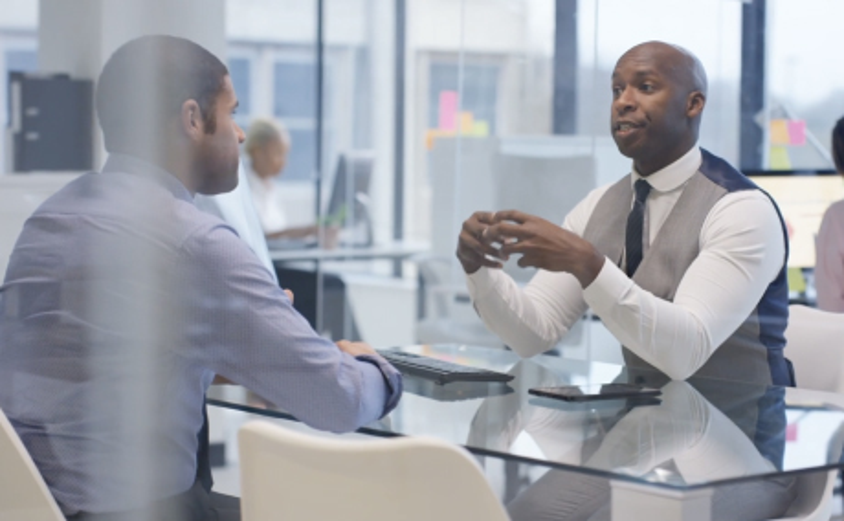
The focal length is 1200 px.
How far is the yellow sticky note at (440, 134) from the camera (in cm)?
451.6
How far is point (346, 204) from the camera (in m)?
4.63
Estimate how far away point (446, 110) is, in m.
4.48
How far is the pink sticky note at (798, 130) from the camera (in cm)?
417.6
